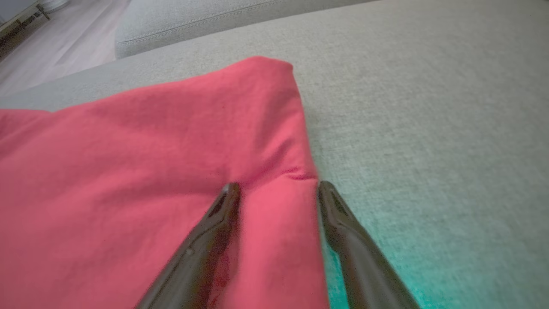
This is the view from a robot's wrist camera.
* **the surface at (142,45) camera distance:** 0.388 m
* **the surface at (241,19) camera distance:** 0.378 m
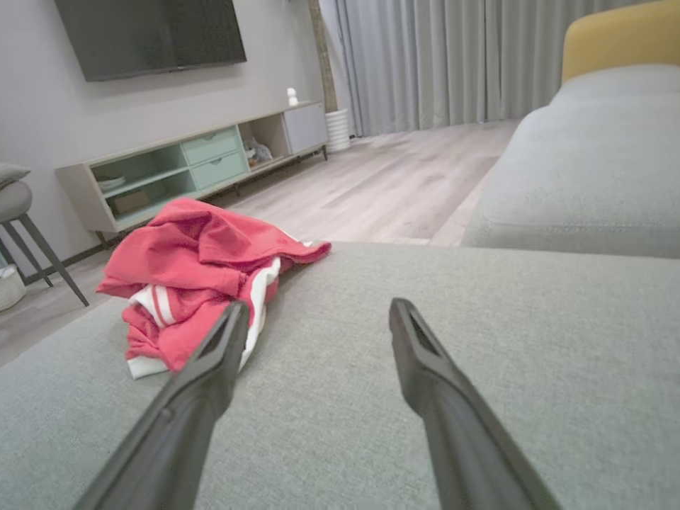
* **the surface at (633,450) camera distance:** 0.159 m
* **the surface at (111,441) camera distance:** 0.225 m
